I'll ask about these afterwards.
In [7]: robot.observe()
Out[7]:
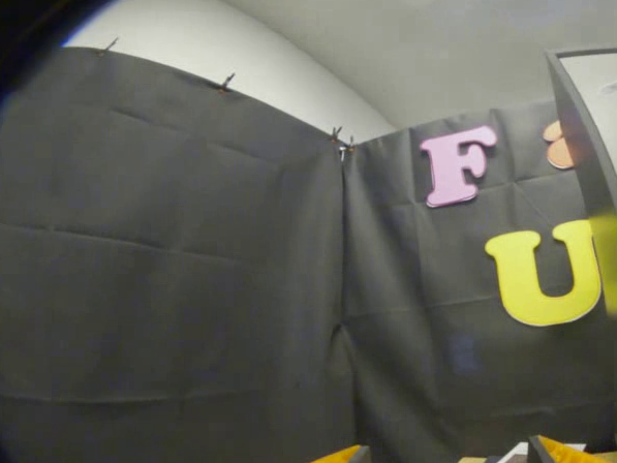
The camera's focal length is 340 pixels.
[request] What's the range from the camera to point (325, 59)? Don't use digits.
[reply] Two hundred twenty-four centimetres.
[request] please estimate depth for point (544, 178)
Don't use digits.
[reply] Eighty-four centimetres.
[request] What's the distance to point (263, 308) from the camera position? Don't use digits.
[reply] Ninety-two centimetres.
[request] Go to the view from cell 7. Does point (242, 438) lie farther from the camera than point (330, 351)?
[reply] No.
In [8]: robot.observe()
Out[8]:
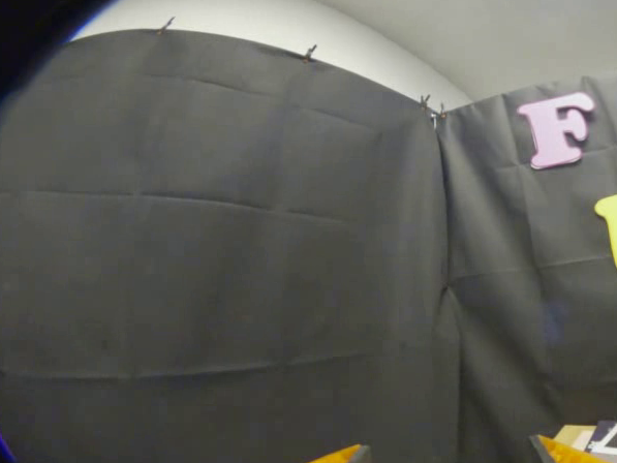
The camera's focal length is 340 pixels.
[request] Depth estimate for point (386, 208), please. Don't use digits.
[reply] Ninety-nine centimetres.
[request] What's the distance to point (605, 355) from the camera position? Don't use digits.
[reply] Fifty-five centimetres.
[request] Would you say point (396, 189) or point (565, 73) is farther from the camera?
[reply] Point (565, 73).
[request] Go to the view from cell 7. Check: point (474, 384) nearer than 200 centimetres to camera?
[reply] Yes.
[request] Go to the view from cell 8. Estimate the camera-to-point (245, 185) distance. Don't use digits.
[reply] Seventy-eight centimetres.
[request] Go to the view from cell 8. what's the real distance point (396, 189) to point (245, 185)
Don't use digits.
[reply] Fifty-one centimetres.
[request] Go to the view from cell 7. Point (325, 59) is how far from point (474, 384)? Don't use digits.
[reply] Two hundred fifty-two centimetres.
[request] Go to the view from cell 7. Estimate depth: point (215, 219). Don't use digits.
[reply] Ninety-three centimetres.
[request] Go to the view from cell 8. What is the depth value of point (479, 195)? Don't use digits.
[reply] One hundred one centimetres.
